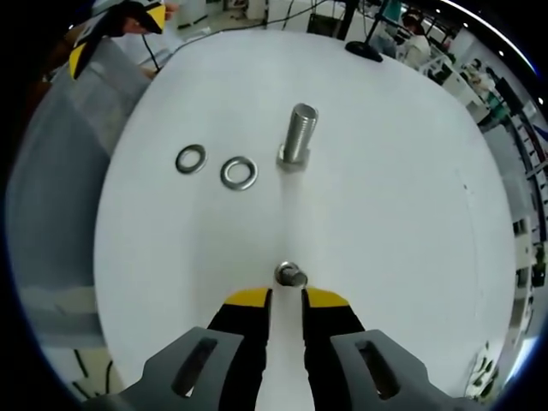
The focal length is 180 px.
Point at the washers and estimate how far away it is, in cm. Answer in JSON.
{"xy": [190, 157], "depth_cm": 16.7}
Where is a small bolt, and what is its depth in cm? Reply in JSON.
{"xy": [290, 274], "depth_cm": 13.8}
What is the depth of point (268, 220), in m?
0.156
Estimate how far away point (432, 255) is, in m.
0.163
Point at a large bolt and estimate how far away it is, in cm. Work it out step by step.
Position in the image: (299, 136)
Opposite edges: (287, 132), (310, 138)
Span in the image = √((310 − 287)² + (138 − 132)²) = 24 px
Physical span ≈ 1.8 cm
Distance from the camera = focal length × physical span / span in the image = 180 × 1.8 / 24 = 13.5 cm
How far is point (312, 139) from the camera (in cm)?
18.8
